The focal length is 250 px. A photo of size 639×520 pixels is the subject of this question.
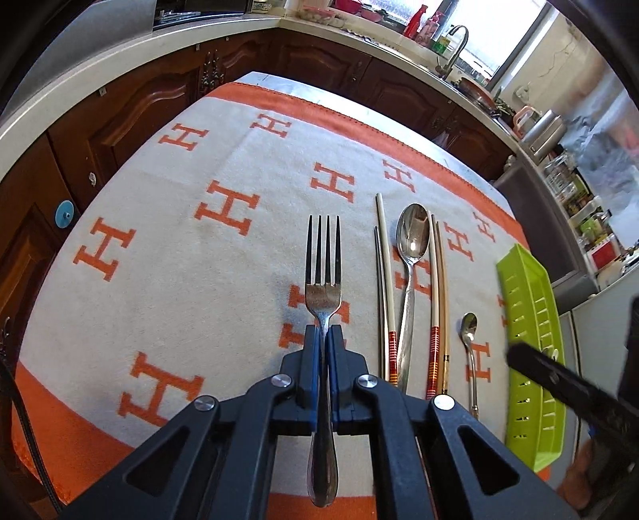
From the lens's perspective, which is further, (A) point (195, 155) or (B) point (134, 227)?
(A) point (195, 155)

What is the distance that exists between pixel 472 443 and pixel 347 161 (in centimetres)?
28.7

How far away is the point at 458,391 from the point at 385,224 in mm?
174

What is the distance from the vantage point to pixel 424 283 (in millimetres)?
218

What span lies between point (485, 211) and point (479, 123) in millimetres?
679

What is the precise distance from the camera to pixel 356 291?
18.9 cm

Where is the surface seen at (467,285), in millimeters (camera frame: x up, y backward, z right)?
(-16, -242, 169)

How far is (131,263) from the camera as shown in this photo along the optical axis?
137mm

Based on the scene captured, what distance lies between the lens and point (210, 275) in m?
0.15

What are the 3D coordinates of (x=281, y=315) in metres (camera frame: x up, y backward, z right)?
(-0.029, -0.160, -0.024)

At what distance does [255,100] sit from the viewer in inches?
11.18

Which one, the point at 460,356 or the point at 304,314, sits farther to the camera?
the point at 460,356

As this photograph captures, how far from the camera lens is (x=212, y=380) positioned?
0.413ft

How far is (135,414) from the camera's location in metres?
0.10

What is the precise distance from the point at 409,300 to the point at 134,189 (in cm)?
25.9

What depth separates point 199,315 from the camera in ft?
0.46

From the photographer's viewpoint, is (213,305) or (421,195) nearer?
(213,305)
